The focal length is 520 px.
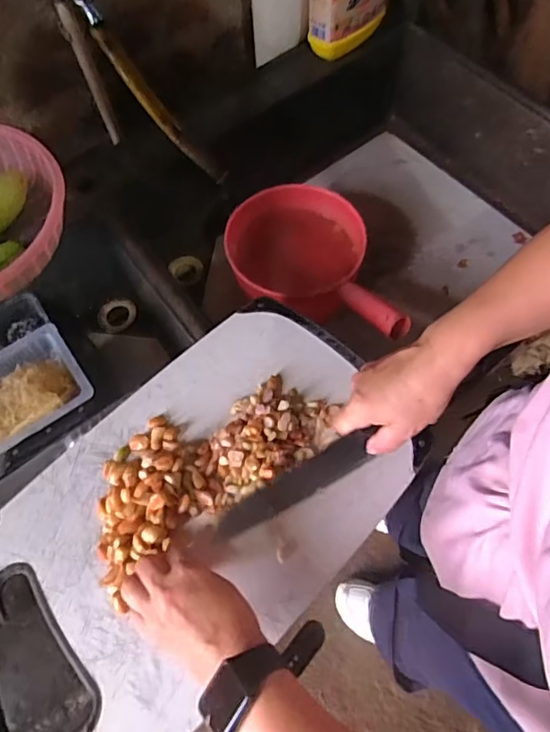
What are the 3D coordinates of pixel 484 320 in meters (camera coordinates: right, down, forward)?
(0.159, -0.040, 0.392)

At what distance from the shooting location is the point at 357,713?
1.124 metres

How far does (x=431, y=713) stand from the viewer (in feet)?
3.686

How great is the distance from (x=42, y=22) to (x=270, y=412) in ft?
1.949

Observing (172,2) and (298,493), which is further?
(172,2)

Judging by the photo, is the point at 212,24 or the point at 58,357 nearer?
the point at 58,357

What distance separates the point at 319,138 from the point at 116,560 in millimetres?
712

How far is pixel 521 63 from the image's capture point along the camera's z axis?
1.094m

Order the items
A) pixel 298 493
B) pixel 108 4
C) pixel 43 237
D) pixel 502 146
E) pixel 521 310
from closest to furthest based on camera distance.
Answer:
pixel 521 310 → pixel 298 493 → pixel 43 237 → pixel 108 4 → pixel 502 146

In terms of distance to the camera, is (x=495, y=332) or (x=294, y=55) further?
(x=294, y=55)

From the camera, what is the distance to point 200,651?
407mm

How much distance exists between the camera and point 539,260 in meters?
0.374

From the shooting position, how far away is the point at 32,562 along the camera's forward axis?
52.6 centimetres

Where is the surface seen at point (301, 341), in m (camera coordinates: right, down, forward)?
(0.031, -0.035, 0.596)

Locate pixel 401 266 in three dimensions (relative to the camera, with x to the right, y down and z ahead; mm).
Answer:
(205, -171, 824)

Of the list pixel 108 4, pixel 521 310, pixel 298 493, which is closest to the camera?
pixel 521 310

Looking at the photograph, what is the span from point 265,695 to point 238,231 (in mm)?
555

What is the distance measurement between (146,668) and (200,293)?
54.7 cm

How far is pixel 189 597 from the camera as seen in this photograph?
417mm

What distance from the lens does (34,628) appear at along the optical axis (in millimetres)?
516

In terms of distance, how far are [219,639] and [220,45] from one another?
0.902m

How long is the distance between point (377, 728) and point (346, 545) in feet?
2.675

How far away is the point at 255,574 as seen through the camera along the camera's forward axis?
49.6cm
